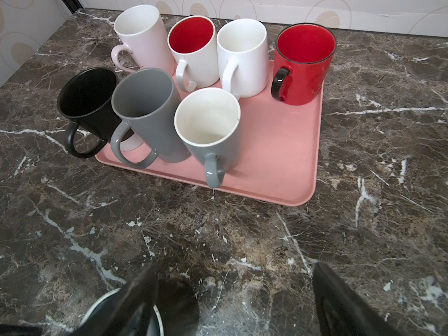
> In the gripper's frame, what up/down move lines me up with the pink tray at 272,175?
Down: 5.6 cm.
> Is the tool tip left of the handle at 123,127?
No.
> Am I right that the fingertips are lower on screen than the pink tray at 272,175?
Yes.
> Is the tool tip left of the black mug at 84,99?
No.
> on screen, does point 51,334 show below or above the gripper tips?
Below.
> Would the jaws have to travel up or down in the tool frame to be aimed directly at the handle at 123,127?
Up.
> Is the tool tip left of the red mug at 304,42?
Yes.
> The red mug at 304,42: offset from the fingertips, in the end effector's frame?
Right: 12.0 cm, up: 11.8 cm, forward: 30.0 cm.
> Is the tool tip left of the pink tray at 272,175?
Yes.
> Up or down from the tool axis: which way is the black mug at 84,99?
Up.
